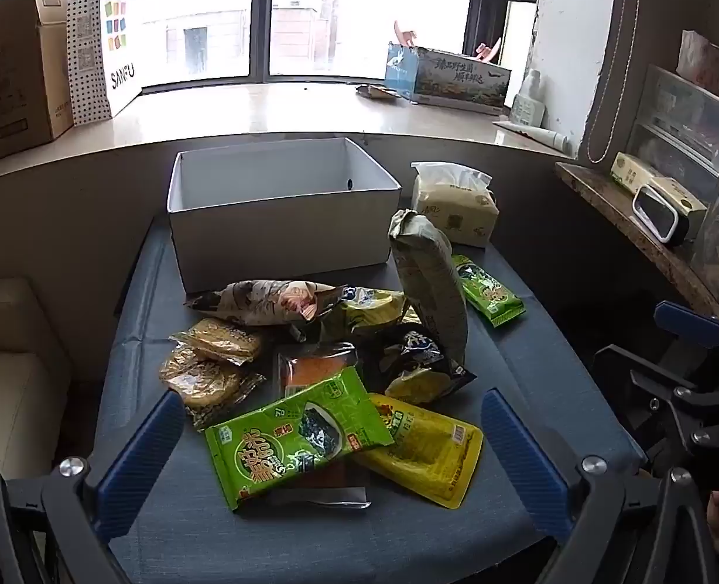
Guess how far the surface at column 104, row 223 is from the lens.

21.7 in.

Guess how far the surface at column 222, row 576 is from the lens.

7.9 in.

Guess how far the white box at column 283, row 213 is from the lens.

16.1 in.

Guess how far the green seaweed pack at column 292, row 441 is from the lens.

10.8 in.

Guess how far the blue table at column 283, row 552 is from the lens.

9.0 in.

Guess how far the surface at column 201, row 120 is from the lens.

23.5 in.

